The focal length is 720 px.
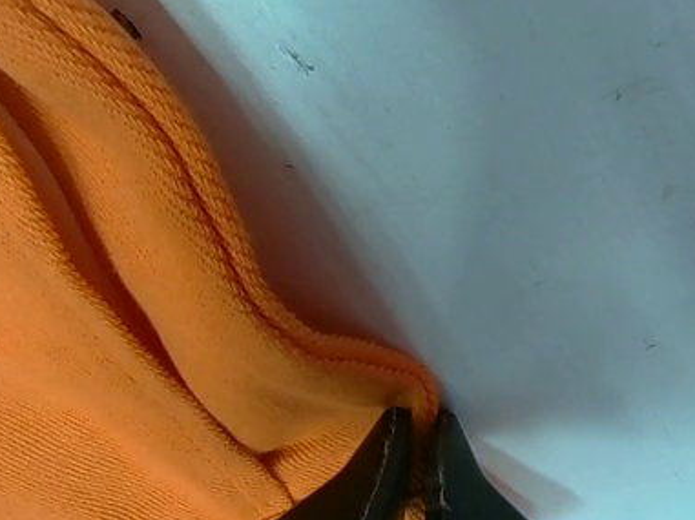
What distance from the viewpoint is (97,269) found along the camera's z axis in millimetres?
119

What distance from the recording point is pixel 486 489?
8.4 cm

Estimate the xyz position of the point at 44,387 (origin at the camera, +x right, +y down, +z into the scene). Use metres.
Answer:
(-0.056, 0.024, 0.139)

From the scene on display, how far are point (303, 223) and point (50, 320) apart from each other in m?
0.048

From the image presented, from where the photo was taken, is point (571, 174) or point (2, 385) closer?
point (571, 174)

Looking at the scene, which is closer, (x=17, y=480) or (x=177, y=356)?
(x=177, y=356)

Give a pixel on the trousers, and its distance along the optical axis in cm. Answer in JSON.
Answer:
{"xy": [4, 322], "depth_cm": 13.0}

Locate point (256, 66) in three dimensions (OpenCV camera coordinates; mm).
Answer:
(-11, -24, 94)

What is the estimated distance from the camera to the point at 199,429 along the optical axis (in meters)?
0.135

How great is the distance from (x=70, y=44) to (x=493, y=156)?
0.054m

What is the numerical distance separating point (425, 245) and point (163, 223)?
0.038 m

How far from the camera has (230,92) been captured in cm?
9.7

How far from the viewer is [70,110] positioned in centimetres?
10.0

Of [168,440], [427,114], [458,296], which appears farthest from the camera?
[168,440]

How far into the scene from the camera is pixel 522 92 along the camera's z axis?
87 millimetres

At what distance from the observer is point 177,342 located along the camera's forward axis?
12.3 cm

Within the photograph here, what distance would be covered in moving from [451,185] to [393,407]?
45 millimetres

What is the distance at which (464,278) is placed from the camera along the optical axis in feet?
0.364
